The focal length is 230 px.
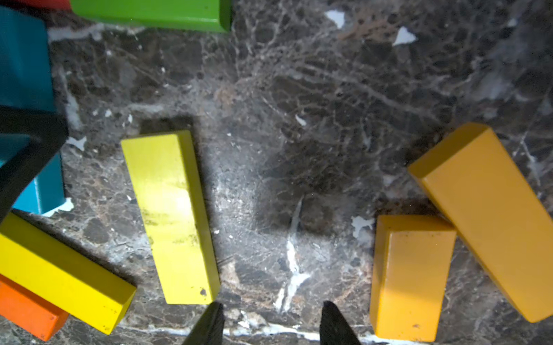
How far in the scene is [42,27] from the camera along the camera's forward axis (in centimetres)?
10.4

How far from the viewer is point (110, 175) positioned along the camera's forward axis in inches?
4.94

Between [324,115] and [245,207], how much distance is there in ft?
0.194

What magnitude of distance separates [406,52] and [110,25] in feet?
0.425

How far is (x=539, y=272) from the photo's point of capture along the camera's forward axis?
0.346 feet

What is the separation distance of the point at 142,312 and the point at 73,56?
0.482 feet

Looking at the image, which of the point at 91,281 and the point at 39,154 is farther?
the point at 91,281

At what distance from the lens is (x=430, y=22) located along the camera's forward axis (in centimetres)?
9.3

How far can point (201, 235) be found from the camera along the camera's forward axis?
0.118 m

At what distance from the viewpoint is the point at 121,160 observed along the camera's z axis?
0.122 metres

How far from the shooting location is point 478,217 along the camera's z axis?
100 mm

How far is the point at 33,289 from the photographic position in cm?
13.6

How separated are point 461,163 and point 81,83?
17.4 centimetres

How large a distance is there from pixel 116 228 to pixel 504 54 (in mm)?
204

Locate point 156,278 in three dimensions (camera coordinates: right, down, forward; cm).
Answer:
(-7.6, 6.2, 14.3)

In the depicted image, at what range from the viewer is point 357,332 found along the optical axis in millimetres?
141

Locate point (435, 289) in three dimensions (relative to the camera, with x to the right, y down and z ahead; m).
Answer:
(0.076, 0.052, 0.112)

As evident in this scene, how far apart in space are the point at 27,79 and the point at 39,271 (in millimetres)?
103

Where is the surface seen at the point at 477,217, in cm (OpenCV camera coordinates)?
(8.4, 1.8, 10.0)
